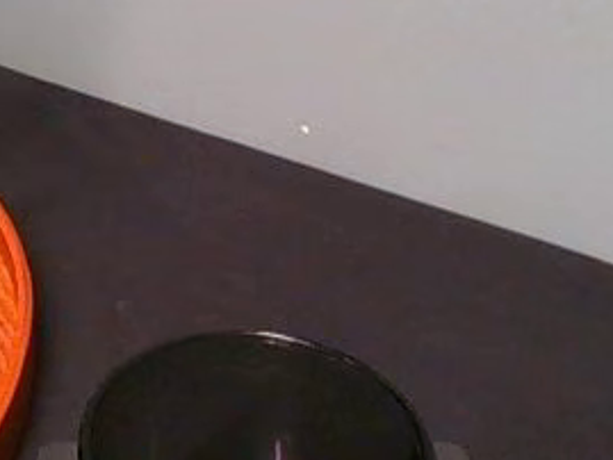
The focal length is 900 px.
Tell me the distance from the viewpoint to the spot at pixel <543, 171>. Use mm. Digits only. 380
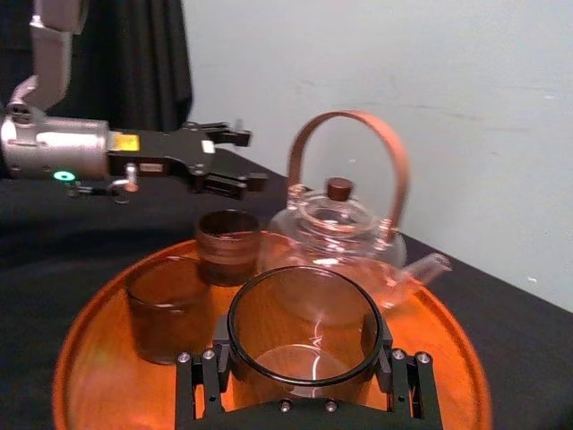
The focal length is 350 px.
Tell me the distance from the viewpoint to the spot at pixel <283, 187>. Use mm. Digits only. 680
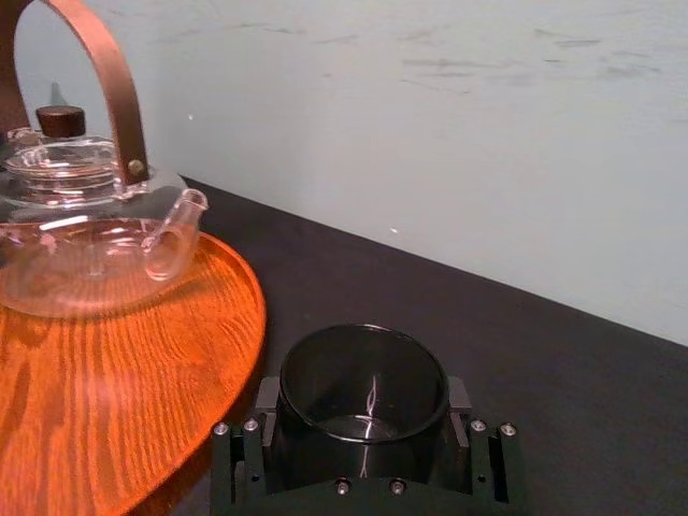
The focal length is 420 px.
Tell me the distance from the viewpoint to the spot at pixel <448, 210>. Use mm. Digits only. 381
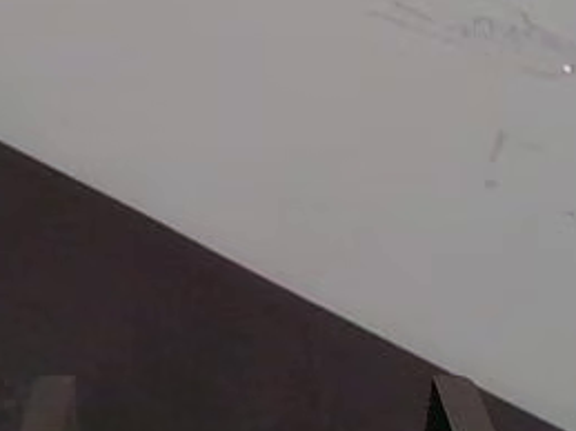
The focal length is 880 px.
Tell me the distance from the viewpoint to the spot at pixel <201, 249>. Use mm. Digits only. 456
